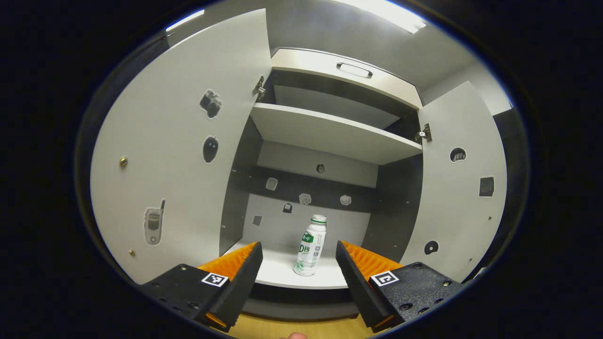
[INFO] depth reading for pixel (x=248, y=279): 0.085 m
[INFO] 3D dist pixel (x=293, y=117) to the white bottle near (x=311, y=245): 0.347 m
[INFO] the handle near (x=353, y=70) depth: 0.324 m
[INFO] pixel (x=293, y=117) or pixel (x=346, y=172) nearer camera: Pixel (x=293, y=117)
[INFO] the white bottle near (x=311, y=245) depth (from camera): 0.322 m
